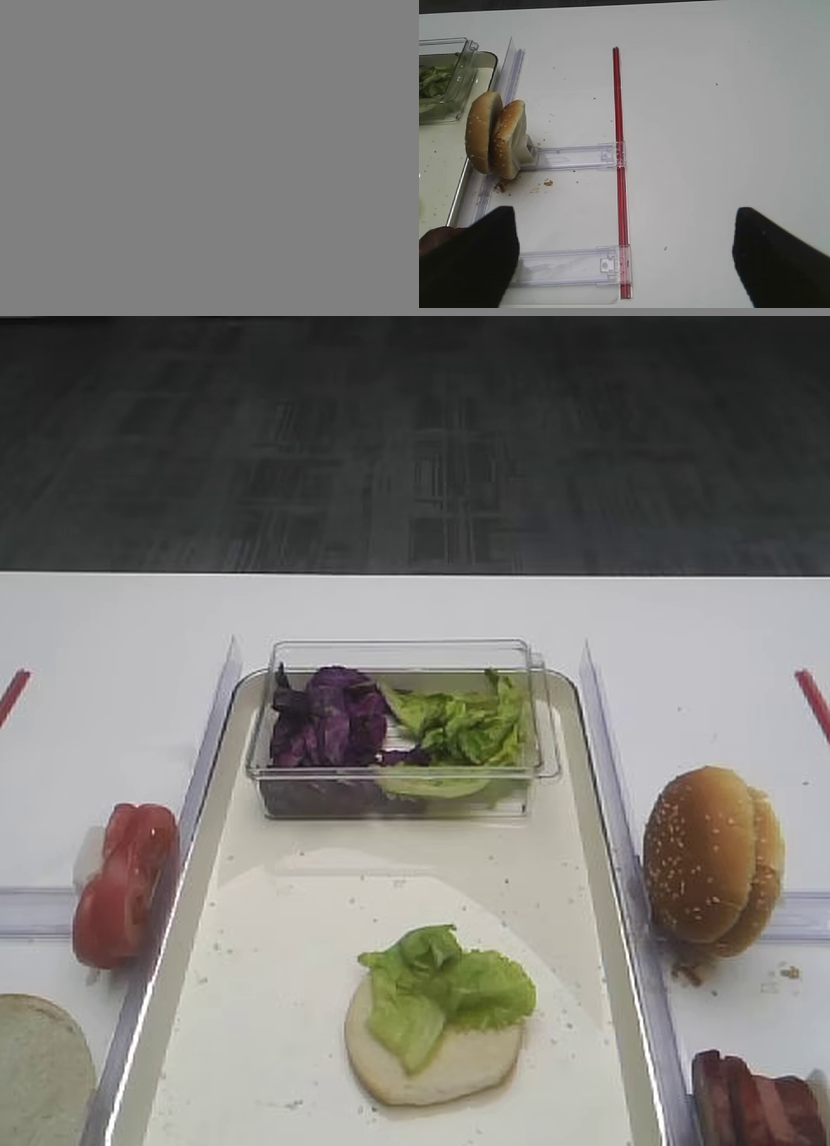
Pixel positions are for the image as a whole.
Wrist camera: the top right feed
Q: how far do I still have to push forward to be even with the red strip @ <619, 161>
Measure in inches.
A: The remaining forward travel before the fingers are even with the red strip @ <619, 161> is 10.5 inches.
